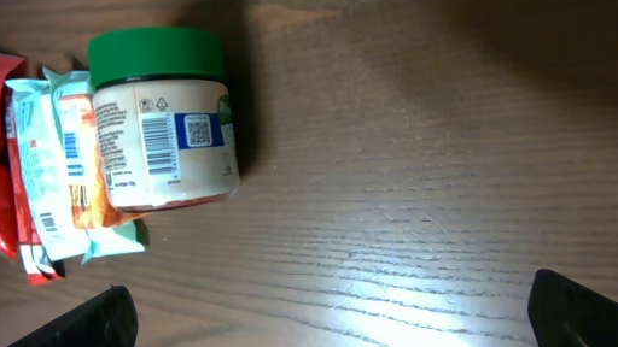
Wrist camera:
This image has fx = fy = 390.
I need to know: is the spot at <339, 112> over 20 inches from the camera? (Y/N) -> N.
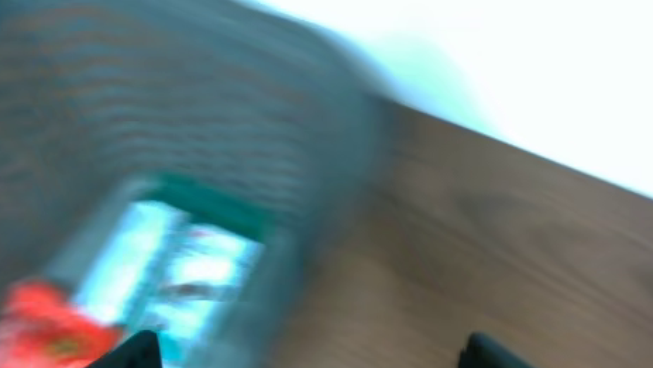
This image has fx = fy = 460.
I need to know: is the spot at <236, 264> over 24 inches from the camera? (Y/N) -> N.
